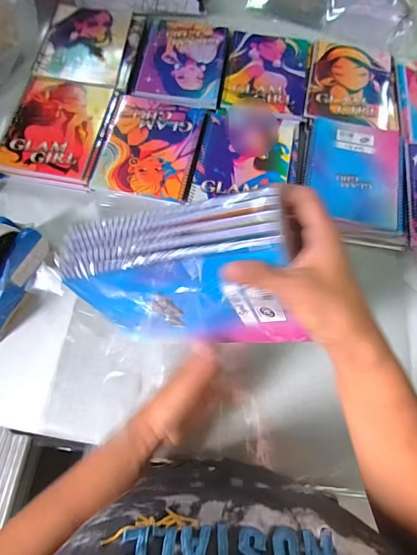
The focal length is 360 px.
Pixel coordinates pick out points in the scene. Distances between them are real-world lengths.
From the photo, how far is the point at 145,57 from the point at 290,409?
65.9 cm

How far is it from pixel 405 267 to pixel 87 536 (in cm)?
53.5

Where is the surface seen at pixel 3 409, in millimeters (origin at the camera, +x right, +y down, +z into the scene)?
(-269, 173, 472)

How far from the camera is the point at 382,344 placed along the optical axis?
25.4 cm

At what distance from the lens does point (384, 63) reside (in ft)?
2.290

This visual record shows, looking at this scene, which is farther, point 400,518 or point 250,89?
point 250,89

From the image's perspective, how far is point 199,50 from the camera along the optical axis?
2.237 feet

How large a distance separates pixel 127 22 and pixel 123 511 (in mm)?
819

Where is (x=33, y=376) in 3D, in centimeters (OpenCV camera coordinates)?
(-24.0, 13.6, 49.2)

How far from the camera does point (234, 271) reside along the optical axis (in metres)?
0.253

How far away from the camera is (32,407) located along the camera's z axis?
47.6 cm

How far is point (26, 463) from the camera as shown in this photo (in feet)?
2.696

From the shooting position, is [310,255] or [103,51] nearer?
[310,255]

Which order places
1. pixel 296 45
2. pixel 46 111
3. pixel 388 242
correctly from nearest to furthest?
pixel 388 242 → pixel 46 111 → pixel 296 45

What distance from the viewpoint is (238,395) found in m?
0.484

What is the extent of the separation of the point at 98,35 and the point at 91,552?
2.626 ft

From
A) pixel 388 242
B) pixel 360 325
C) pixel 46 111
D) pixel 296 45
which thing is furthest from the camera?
pixel 296 45

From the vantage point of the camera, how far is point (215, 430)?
1.552 feet

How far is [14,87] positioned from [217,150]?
39.3 centimetres

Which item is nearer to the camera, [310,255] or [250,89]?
[310,255]

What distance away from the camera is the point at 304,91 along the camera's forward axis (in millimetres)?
657

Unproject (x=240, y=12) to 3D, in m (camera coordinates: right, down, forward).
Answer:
(0.069, -0.574, 0.780)

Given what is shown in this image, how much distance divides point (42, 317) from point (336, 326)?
422mm
